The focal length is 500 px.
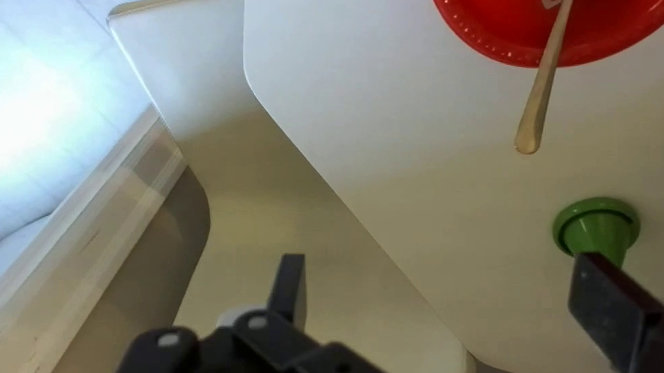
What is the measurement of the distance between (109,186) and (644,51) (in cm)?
80.2

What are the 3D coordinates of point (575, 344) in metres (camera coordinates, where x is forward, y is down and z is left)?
(0.557, 0.181, -0.279)

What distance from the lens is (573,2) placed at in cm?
30.7

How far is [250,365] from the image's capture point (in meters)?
0.110

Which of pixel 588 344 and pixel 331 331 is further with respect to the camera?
pixel 331 331

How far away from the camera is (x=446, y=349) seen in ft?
2.060

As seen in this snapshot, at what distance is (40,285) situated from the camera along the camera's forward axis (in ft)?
2.334

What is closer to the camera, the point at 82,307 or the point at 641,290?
the point at 641,290

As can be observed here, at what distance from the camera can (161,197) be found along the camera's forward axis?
0.942m

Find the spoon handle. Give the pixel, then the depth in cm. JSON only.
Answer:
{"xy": [543, 92], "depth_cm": 28.6}

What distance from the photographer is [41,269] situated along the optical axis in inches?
28.67

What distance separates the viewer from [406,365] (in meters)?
0.629

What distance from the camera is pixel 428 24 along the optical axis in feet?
1.138

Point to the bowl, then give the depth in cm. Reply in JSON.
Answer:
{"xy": [485, 25], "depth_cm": 29.5}

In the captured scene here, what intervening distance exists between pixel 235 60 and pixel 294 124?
0.294m

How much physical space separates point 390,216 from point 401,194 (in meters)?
0.031

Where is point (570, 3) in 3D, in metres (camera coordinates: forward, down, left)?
(0.287, -0.105, -0.137)

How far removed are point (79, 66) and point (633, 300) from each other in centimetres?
149.4

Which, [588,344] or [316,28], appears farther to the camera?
[588,344]
